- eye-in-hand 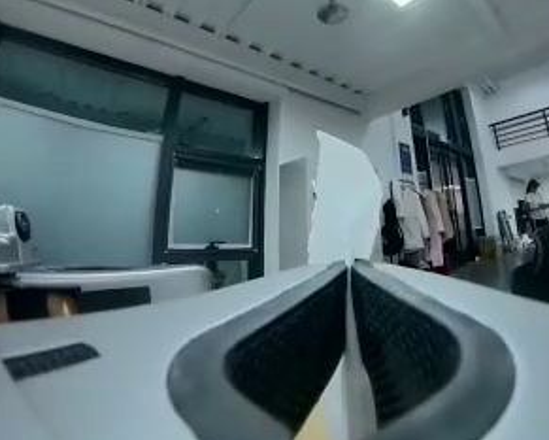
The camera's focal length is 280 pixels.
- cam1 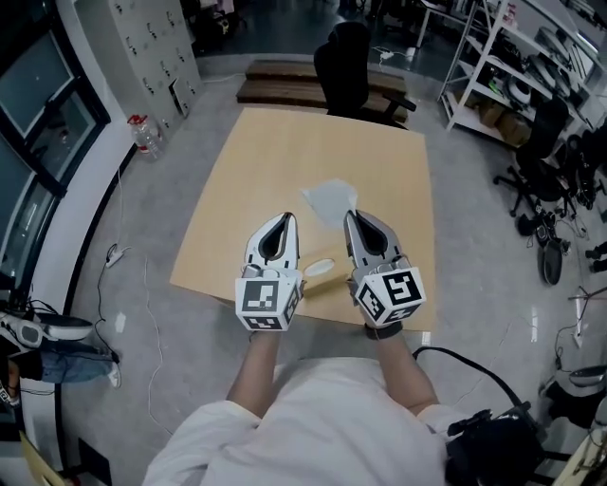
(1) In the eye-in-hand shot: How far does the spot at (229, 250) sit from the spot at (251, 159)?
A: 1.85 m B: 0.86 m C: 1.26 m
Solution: B
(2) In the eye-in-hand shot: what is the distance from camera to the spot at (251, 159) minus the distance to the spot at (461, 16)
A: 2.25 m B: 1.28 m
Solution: B
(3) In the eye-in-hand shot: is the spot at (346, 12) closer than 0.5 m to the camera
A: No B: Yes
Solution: A
